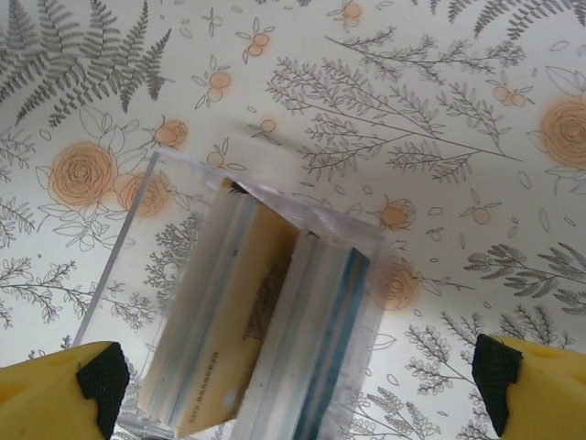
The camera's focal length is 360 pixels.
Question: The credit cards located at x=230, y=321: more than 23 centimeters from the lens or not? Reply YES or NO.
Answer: NO.

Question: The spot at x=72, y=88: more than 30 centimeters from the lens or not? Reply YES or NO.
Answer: NO.

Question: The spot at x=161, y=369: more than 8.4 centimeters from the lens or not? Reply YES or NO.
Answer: YES.

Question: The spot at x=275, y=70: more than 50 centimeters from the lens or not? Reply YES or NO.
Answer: NO.

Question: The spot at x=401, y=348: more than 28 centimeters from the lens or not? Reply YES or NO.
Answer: NO.

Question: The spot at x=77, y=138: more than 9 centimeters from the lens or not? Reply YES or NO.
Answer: YES.

